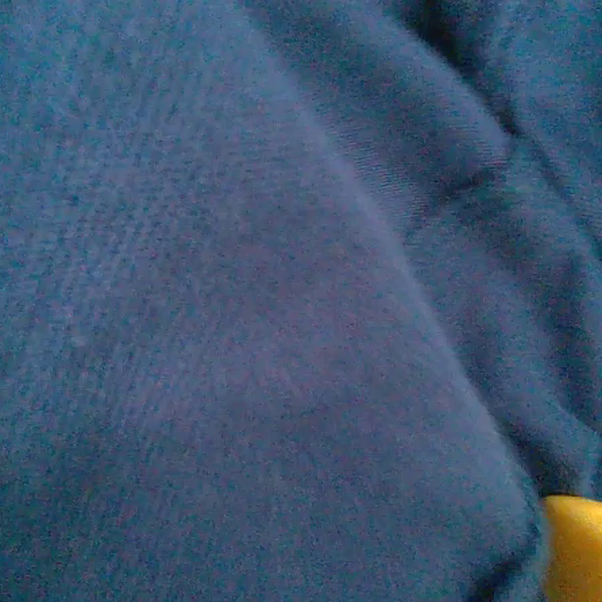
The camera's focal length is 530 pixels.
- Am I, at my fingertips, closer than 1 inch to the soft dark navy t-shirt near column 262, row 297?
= Nope.
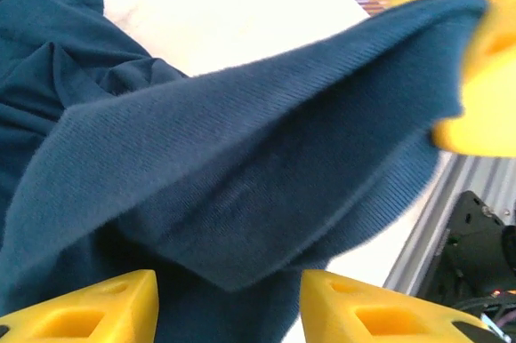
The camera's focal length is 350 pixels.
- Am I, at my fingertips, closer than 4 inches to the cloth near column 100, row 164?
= Yep.
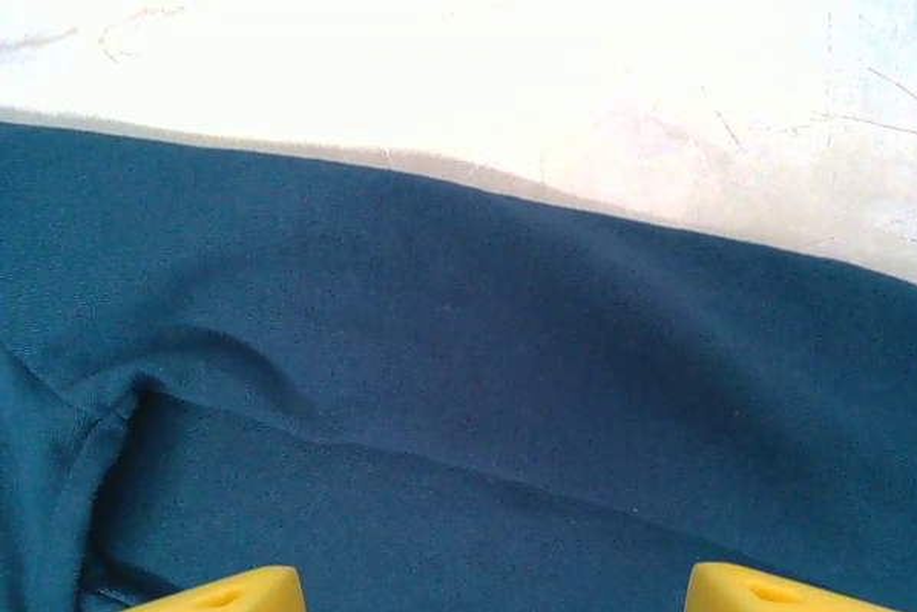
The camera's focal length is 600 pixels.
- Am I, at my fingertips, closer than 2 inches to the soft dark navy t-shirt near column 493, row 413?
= Nope.
